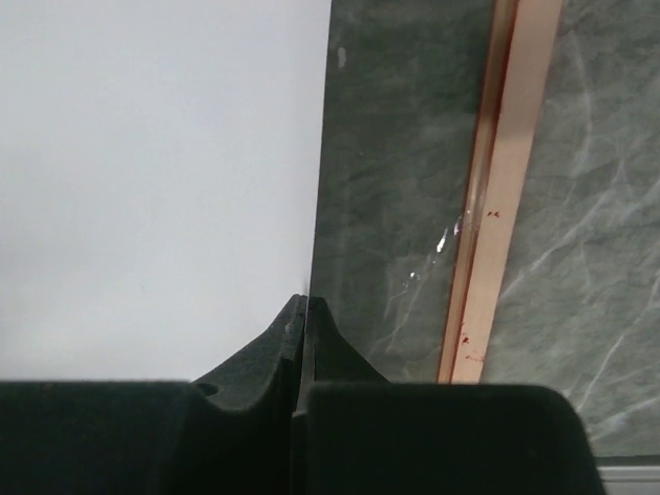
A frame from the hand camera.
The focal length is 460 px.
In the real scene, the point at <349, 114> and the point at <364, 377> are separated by 15 centimeters, point to point.
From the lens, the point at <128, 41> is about 19 centimeters away.
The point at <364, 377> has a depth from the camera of 8 centimeters.
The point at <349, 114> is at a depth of 21 centimeters.
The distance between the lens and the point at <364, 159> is 22 centimeters.
